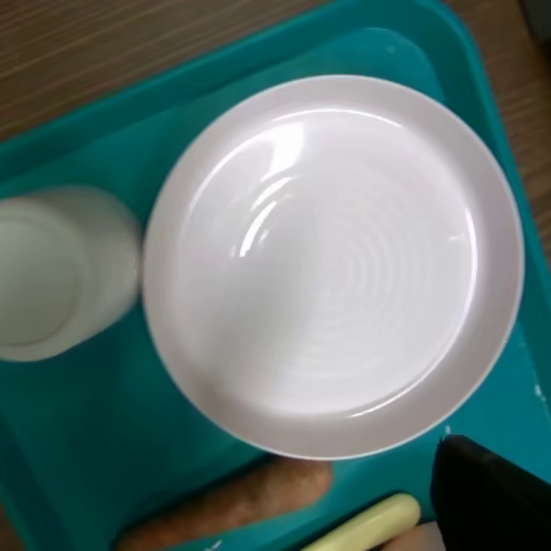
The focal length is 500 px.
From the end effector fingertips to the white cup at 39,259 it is 4.0 inches.
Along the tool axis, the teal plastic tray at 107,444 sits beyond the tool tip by 5.0 inches.
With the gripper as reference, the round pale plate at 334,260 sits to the right.
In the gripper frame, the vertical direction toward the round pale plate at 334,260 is down.
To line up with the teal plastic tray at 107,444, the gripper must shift left.
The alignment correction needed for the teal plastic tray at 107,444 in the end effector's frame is 2.3 inches left and 4.9 inches down.
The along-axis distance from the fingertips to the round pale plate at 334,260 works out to 6.4 inches.
